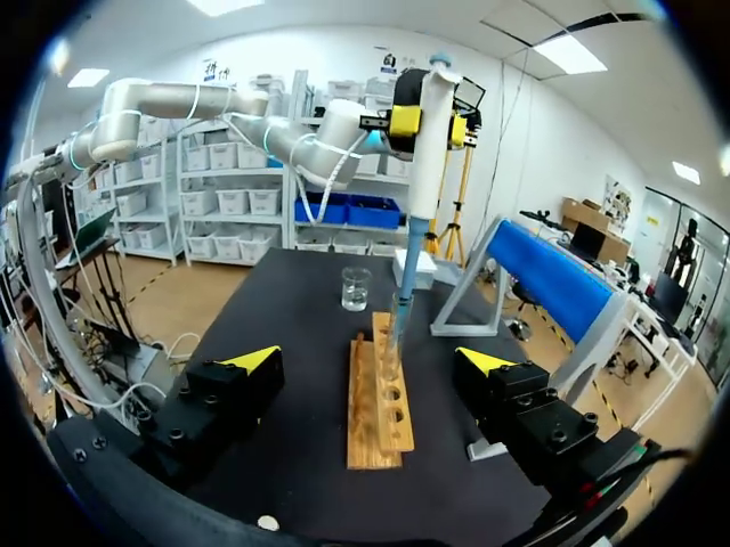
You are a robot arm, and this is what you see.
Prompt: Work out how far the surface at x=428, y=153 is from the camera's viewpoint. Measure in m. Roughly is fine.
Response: ~0.17 m

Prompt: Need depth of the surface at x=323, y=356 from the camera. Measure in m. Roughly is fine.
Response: ~0.41 m

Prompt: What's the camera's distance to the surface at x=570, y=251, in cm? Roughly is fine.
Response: ~146 cm

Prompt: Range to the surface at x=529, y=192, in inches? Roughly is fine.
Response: ~94 in

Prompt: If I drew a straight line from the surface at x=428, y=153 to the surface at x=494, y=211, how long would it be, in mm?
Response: ~2750 mm

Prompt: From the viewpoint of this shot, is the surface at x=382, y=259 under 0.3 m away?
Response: nope

